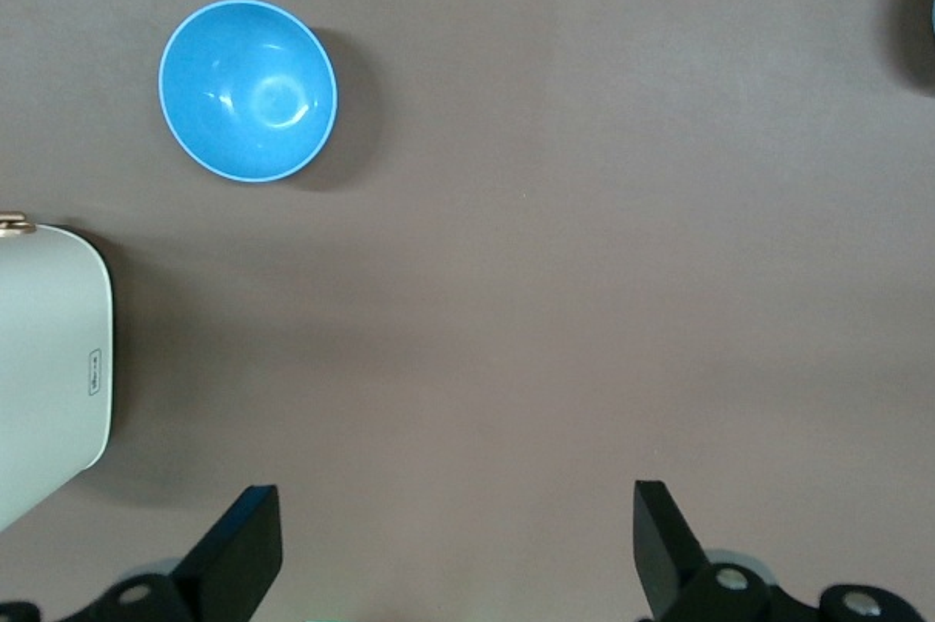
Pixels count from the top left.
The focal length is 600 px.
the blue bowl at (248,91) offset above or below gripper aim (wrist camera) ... 17.9 cm up
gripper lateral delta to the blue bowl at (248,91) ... 19.7 cm left
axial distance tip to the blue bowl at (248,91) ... 34.5 cm
